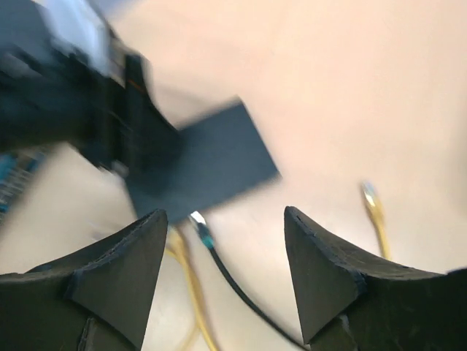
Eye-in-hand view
### Question for the scene: gripper goes 2 inches ahead in its facing direction — is the yellow plug at (371, 197) still beyond it? Reply YES or NO.
YES

### Work out how far left or right the switch at (211, 161) is from the claw.
left: 0.7 inches

### would 2 inches of forward travel leave the gripper short of the switch at (211, 161)
Reply YES or NO.
YES

### For alignment with the yellow plug at (371, 197), is a left correction of the hand required? Reply YES or NO.
NO

